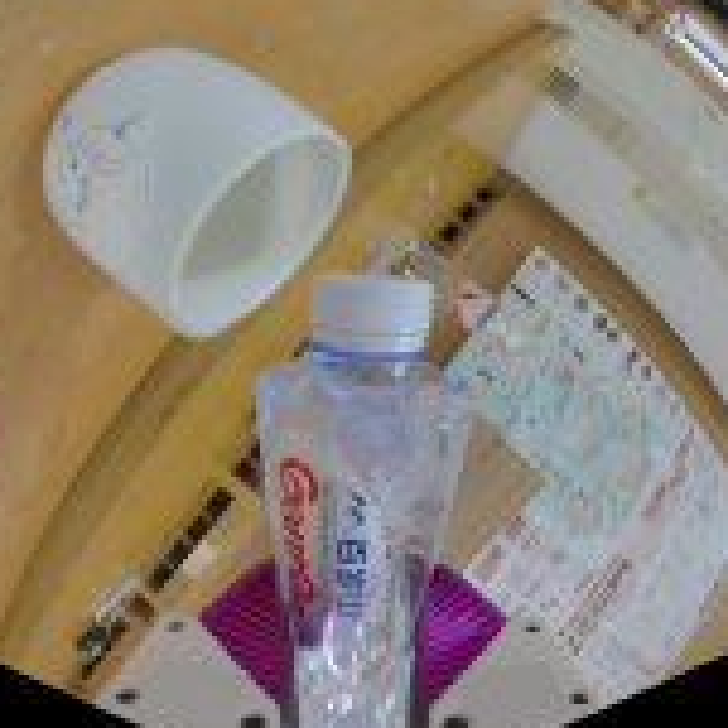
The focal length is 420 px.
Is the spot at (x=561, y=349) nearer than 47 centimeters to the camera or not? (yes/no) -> no
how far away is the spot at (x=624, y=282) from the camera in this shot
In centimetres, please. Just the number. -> 87.9
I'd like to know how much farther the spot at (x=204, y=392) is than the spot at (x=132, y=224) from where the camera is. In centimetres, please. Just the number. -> 23.8
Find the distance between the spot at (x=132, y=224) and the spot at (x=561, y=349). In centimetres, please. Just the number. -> 91.1
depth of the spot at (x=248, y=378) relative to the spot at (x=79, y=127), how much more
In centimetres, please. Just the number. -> 32.8
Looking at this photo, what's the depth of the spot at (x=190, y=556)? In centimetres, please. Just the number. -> 74.3
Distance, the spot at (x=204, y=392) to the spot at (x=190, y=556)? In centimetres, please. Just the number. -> 58.5
